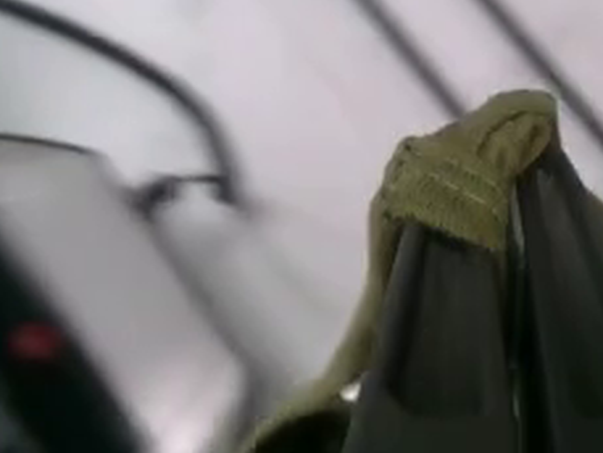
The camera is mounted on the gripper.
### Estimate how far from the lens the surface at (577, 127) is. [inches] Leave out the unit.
42.5

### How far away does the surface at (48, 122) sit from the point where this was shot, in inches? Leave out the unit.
41.2

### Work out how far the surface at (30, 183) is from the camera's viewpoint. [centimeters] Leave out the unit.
74.5

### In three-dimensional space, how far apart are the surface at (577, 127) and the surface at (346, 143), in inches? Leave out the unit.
12.1

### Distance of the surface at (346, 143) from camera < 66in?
Yes.

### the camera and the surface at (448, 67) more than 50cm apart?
Yes.

